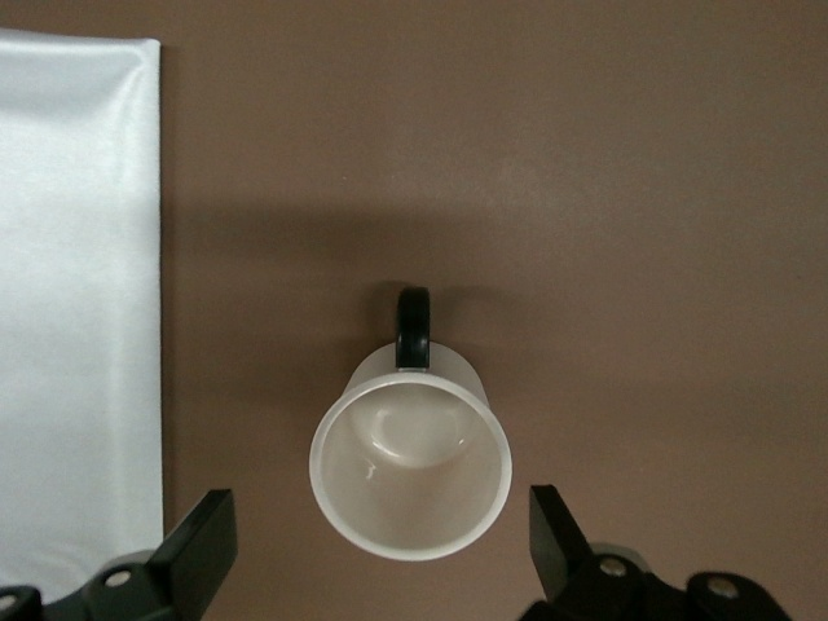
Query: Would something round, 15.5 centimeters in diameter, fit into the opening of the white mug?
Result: No
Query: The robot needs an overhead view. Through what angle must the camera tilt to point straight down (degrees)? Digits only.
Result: 11
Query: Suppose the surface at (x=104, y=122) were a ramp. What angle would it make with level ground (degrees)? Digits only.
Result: 0
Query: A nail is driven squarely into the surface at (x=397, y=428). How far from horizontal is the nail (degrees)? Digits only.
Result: 86
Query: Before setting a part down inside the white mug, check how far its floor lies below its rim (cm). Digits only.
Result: 8.1
